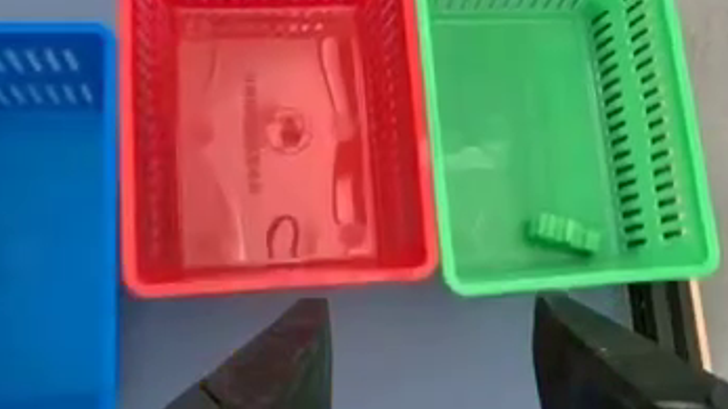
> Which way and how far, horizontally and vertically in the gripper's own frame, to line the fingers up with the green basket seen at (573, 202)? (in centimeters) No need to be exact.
right by 9 cm, down by 5 cm
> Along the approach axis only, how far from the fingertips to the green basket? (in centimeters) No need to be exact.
21 cm
